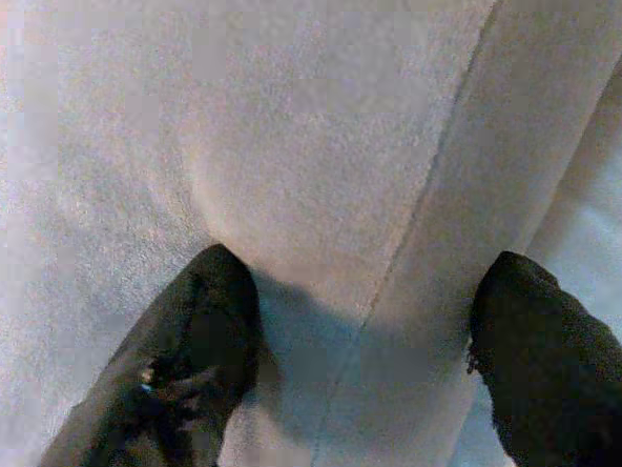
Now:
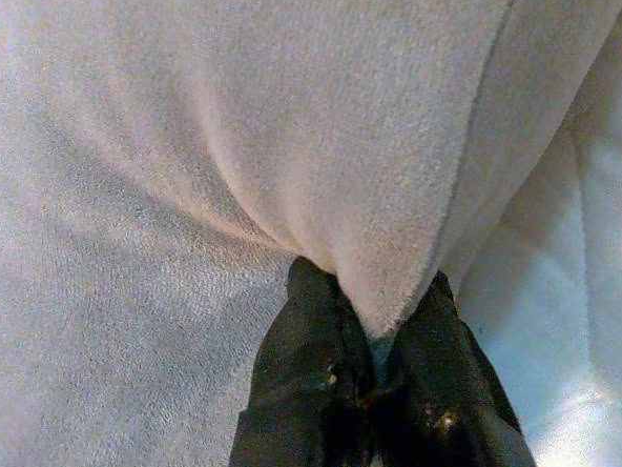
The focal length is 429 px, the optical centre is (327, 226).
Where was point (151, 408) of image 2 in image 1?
hidden
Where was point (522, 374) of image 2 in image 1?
hidden
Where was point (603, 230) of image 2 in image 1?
out of view
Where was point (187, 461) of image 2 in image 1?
hidden
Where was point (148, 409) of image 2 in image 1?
hidden
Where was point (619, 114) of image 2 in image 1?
out of view
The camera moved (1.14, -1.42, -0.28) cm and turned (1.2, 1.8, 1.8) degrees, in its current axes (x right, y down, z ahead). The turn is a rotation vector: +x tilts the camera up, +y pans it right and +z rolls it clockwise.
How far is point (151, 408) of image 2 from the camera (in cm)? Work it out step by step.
Match in image 1: hidden, so can't triangulate
Depth by eye ≈ 11.0 cm
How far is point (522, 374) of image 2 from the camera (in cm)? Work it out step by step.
Match in image 1: hidden, so can't triangulate
Depth by eye ≈ 13.3 cm
